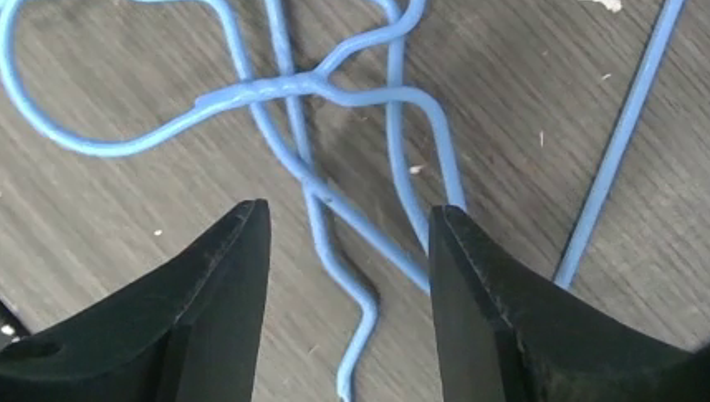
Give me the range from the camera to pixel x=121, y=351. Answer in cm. The depth is 7.4 centimetres.
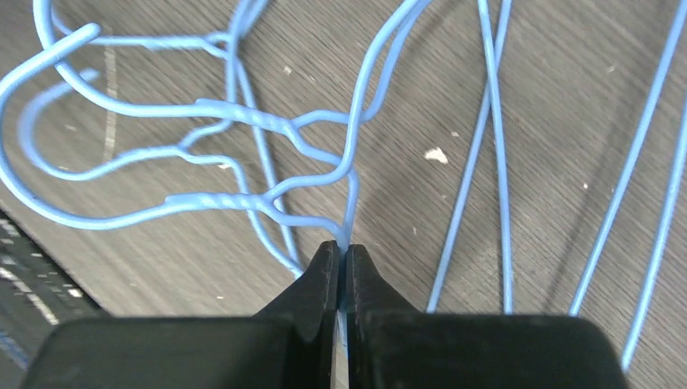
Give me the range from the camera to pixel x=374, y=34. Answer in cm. The depth is 18.3 centimetres.
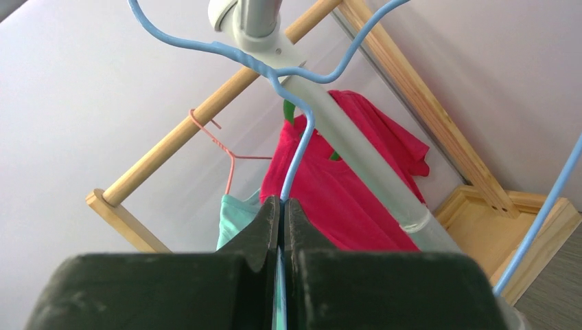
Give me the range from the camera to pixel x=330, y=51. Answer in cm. The depth is 63.3 centimetres.
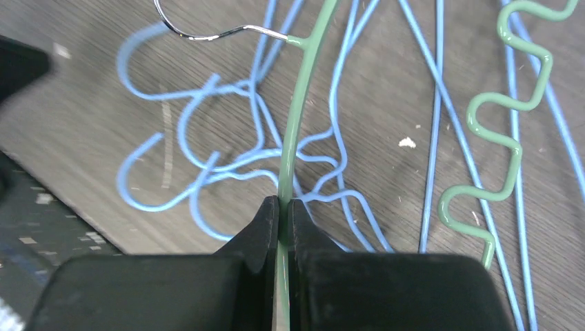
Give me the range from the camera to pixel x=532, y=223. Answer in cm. The depth is 18.5 centimetres.
